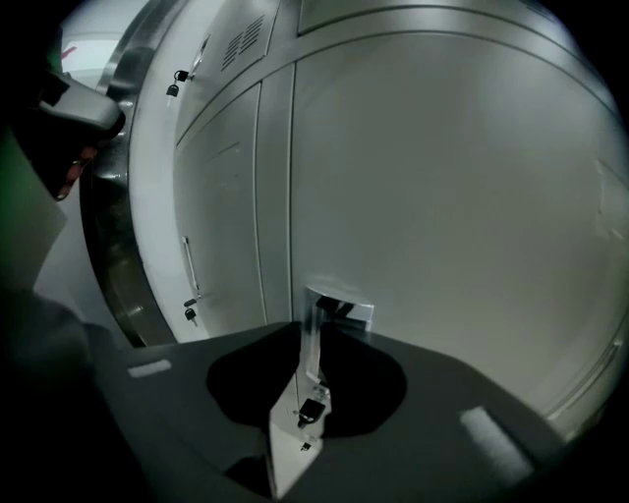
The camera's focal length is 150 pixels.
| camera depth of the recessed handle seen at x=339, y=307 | 3.7 inches |
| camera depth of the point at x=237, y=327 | 6.4 inches |
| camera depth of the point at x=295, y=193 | 3.0 inches |
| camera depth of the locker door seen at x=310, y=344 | 4.3 inches |
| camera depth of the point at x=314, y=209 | 2.9 inches |
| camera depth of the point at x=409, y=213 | 2.0 inches |
